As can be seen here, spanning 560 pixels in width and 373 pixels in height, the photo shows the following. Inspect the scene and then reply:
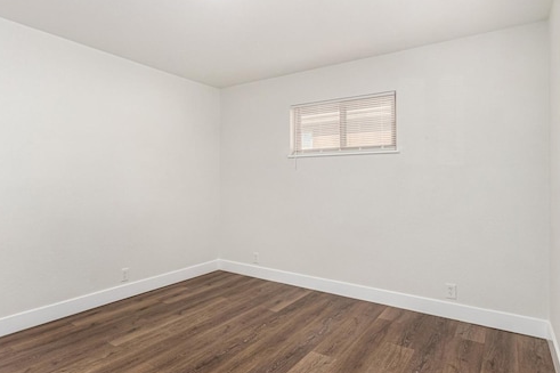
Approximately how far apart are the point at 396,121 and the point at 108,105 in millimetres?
3021

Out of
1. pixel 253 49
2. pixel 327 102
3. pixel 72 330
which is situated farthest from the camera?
pixel 327 102

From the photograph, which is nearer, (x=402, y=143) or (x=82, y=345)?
(x=82, y=345)

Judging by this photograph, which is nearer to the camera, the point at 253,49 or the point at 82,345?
the point at 82,345

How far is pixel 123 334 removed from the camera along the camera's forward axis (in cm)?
275

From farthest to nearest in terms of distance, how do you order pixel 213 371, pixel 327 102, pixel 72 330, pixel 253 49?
pixel 327 102 → pixel 253 49 → pixel 72 330 → pixel 213 371

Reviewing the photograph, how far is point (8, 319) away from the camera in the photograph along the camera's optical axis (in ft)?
8.73

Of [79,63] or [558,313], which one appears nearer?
[558,313]

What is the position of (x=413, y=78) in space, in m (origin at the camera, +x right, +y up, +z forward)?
(1.33, 1.09, 3.39)

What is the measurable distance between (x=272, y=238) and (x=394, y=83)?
235cm

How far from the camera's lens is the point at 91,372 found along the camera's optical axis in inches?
86.3

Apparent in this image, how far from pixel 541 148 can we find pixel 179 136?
372 cm

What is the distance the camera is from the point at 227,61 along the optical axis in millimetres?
3650

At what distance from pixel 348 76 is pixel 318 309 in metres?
2.52

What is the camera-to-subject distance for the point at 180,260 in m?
4.25

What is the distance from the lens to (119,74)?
3477mm

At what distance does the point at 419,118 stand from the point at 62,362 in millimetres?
3654

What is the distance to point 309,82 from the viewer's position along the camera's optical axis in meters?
4.03

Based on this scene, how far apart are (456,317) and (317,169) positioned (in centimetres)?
200

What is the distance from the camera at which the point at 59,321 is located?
2961mm

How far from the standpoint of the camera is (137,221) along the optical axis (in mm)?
3715

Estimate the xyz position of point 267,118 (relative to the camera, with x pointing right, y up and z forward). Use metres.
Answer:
(-0.18, 0.92, 4.38)

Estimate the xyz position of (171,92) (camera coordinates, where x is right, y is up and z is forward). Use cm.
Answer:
(-138, 119, 409)
